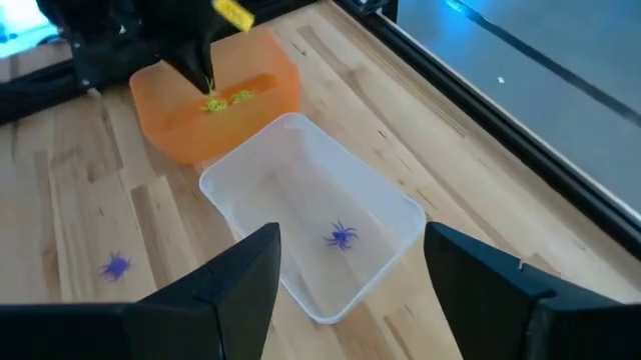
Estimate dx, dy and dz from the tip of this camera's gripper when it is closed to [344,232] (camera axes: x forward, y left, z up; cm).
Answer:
(22.6, -0.7, -3.6)

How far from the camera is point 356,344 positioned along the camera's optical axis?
279mm

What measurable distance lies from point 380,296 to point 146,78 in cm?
37.8

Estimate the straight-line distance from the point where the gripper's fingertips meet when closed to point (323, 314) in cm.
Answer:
21.3

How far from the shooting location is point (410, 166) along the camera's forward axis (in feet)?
1.23

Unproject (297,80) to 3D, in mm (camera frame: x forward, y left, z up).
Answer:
(384, 34, 117)

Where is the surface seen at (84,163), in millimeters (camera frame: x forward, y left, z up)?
(413, 312, 20)

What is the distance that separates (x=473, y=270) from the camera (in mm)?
77

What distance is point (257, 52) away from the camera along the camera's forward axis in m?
0.45

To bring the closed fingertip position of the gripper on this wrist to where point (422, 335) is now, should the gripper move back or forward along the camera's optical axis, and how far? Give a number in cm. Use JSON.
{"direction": "forward", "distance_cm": 17.0}

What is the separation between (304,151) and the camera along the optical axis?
37.8 cm

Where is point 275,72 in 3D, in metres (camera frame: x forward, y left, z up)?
(0.466, 0.073, 0.154)

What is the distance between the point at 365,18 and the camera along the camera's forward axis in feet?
1.69

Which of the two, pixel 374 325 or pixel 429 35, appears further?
pixel 429 35

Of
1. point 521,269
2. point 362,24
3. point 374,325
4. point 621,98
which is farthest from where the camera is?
point 621,98

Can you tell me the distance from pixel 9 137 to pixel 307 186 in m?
0.44

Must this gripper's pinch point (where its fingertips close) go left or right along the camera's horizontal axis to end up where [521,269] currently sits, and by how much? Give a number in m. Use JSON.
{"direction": "right", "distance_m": 0.033}

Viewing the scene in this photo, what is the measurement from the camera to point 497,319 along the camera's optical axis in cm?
6.8

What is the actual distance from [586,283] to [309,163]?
293 mm

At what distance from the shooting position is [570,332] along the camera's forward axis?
5.1 cm

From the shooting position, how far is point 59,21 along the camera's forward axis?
416 millimetres

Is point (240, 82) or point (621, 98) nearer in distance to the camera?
point (240, 82)

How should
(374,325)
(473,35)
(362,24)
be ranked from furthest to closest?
(473,35), (362,24), (374,325)

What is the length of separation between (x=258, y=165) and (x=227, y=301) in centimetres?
30.4

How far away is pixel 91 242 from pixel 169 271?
0.10 metres

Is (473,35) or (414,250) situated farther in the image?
(473,35)

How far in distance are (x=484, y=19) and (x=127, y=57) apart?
2006 mm
